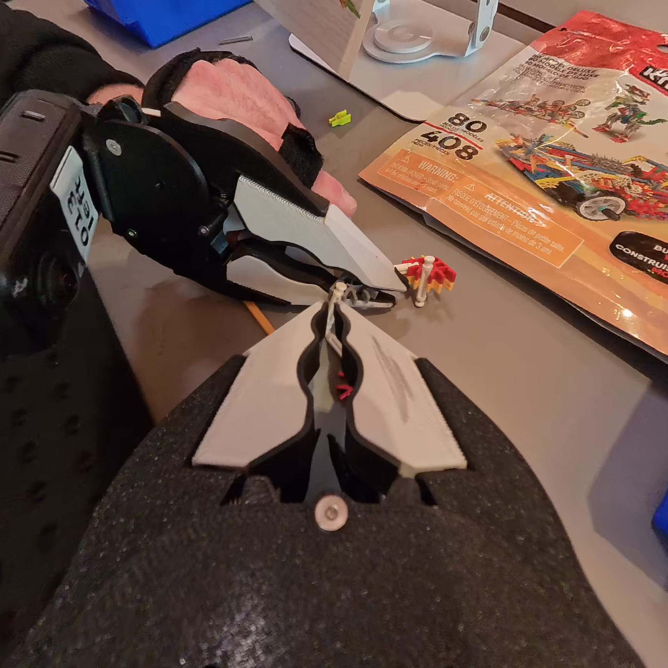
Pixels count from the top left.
how far is the blue bin at (x=162, y=18) from the grey table at (x=488, y=379) in real life
Give it in mm. No need to be exact. 503
the depth at the surface at (x=439, y=141)? Give it in mm. No need to be exact. 228
I'd like the distance from the camera to the blue bin at (x=162, y=18). Give it in mm. No need to be exact. 318
Which is farther from the spot the photo was taken from, the connector at (x=356, y=291) or the printed parts bag at (x=542, y=181)? printed parts bag
Range to the grey table at (x=488, y=379)? Give it in mm. No need to be exact. 164
In terms of distance from the camera, does the surface at (x=547, y=372) exceed the surface at (x=632, y=80)? no
Which is nearer in depth, the surface at (x=146, y=89) or the surface at (x=299, y=382)? surface at (x=299, y=382)
Guess how far the surface at (x=564, y=416) is from the lens. Give it in mm. No need to be exact. 153
